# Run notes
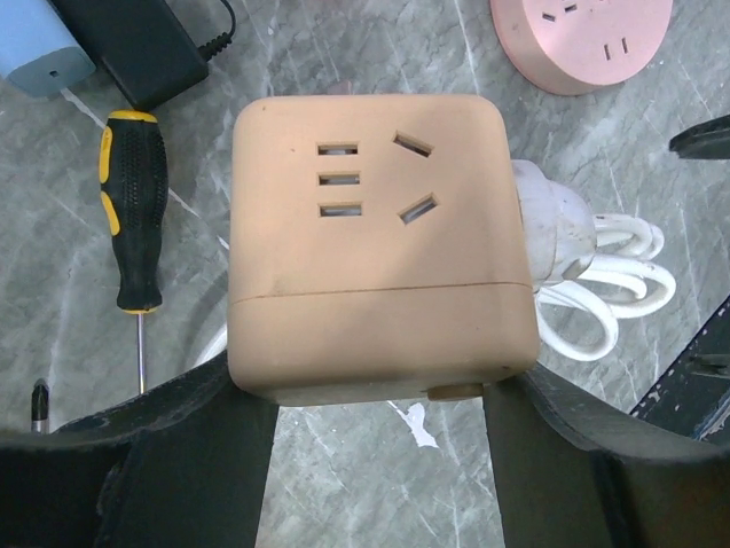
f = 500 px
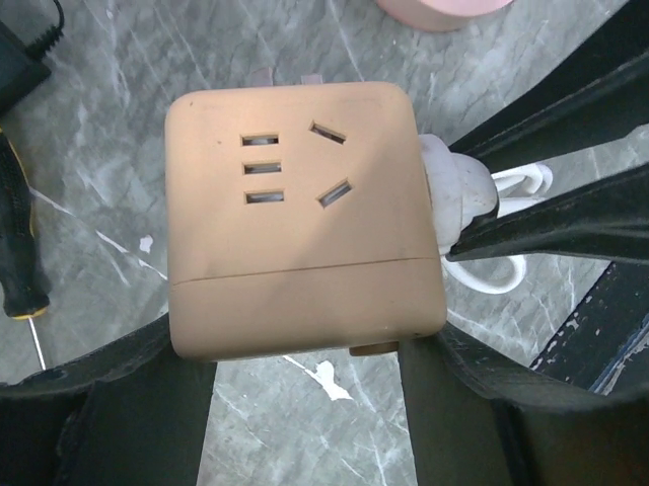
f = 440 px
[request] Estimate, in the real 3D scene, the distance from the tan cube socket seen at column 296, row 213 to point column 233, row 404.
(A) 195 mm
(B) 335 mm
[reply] (A) 195 mm
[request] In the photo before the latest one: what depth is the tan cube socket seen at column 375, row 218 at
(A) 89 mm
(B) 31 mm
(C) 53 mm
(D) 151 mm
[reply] (A) 89 mm
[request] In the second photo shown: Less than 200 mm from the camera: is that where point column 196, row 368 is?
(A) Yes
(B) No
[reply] (A) Yes
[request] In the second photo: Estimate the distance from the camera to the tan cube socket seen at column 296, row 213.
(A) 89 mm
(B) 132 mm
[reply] (A) 89 mm
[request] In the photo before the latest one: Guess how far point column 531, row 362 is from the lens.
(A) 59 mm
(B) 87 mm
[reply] (B) 87 mm
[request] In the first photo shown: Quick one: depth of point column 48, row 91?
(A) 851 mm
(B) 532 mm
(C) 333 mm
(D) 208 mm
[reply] (D) 208 mm
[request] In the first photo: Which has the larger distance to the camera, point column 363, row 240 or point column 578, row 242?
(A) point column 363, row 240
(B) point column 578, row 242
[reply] (B) point column 578, row 242
